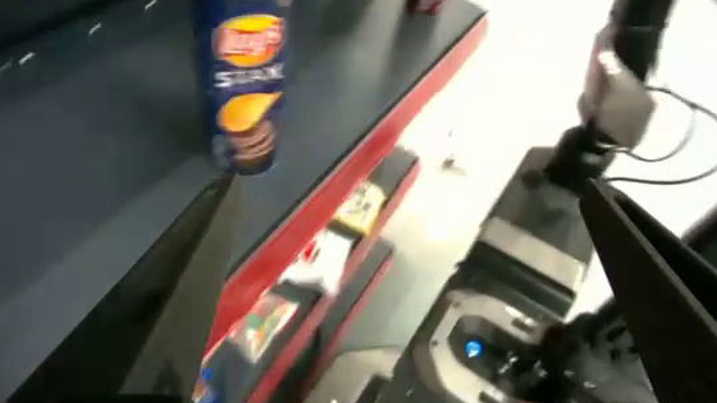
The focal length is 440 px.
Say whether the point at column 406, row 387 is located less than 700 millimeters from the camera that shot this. yes
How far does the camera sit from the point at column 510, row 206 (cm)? 56.9
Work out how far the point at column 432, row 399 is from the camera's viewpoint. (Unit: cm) 45.1
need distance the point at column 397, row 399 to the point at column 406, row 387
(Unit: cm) 1.6
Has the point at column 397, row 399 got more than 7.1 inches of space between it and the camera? yes
